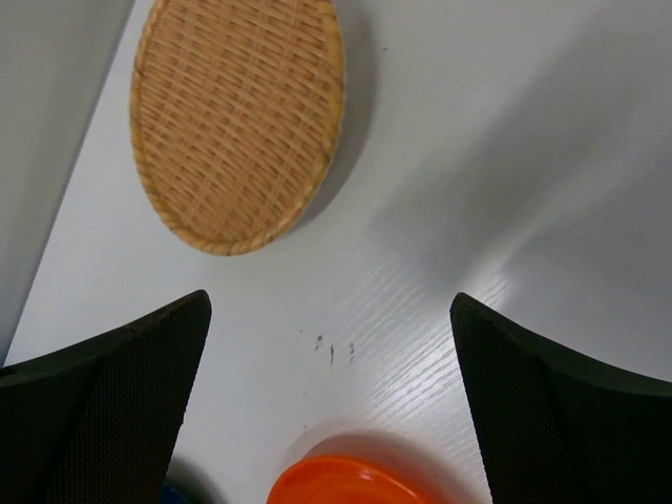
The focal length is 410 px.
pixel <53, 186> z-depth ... 42cm
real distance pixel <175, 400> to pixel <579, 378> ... 11cm
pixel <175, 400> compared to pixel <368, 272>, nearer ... Pixel <175, 400>
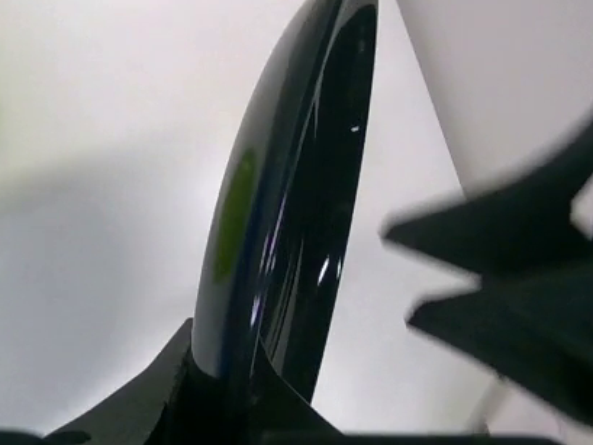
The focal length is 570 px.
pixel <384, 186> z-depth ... 65cm
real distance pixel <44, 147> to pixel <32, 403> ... 16cm
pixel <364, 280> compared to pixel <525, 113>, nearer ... Pixel <364, 280>
